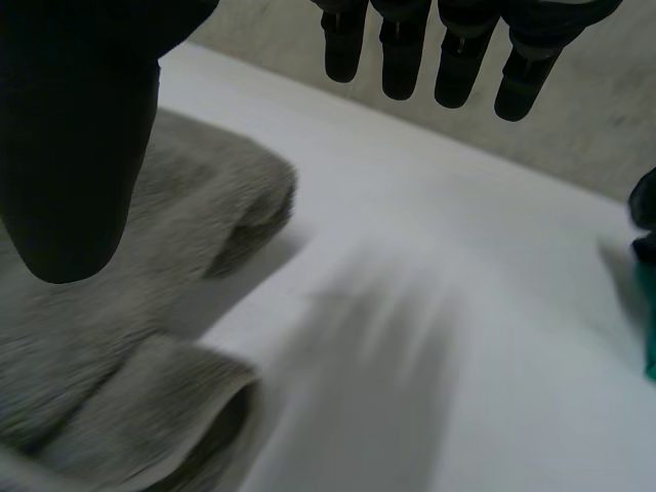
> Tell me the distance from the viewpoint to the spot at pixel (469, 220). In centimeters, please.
Its depth is about 41.8 cm.
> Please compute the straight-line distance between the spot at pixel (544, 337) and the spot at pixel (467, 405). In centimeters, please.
Just about 10.2 cm.
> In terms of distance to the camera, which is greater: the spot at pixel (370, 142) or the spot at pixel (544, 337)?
I'd go with the spot at pixel (370, 142).
